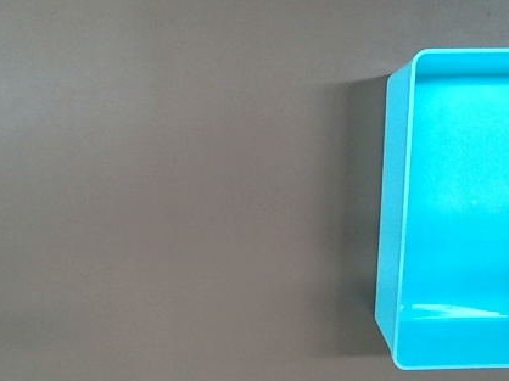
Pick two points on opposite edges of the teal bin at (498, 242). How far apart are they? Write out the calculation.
True span ~ 28.6 cm
Opposite edges: (495, 49), (495, 367)
Apparent span = 367 - 49 = 318 px
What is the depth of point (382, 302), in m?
0.492
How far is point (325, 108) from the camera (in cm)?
48.0
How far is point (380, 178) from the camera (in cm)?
49.4
